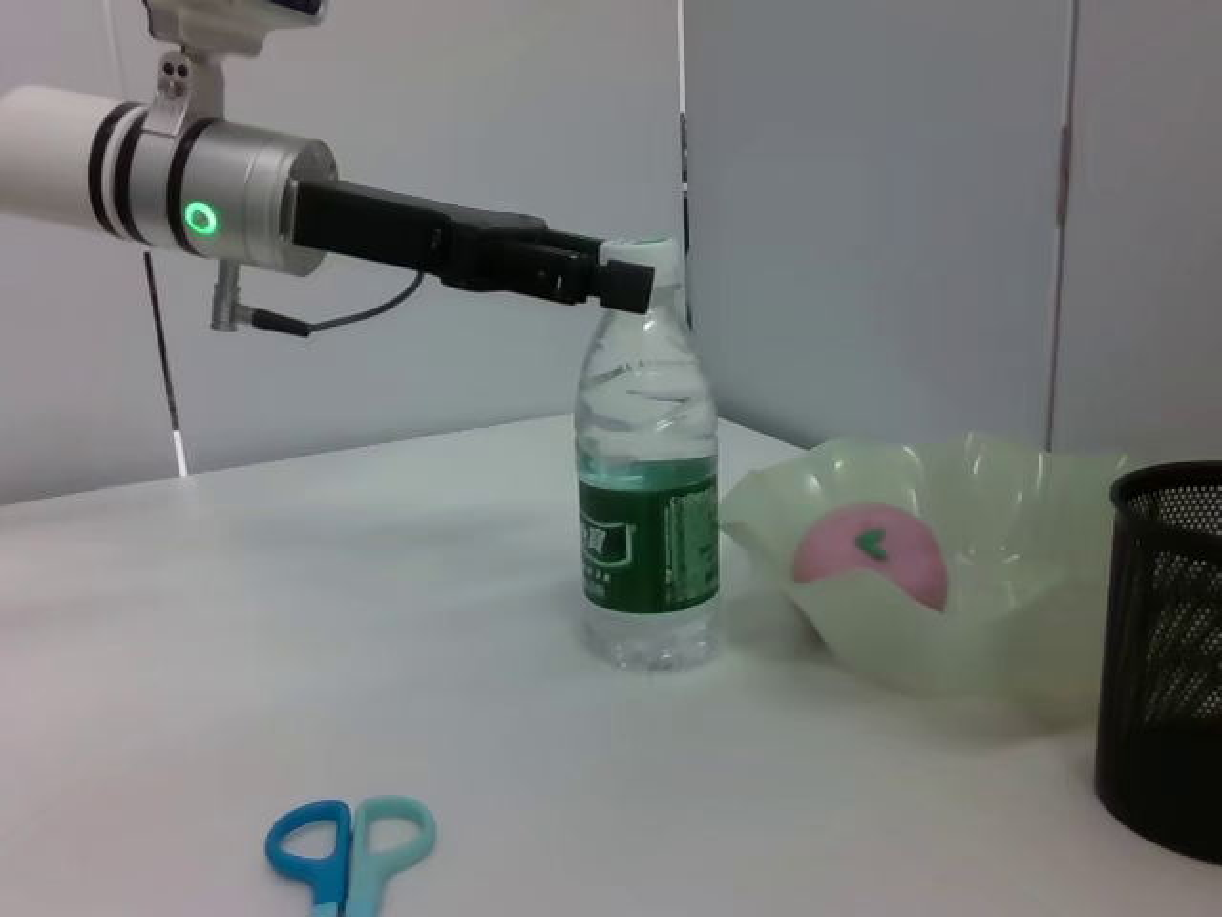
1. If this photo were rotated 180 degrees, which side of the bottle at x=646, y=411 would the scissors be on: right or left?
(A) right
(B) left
A
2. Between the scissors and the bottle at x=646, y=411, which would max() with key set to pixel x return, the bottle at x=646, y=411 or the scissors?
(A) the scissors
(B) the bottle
B
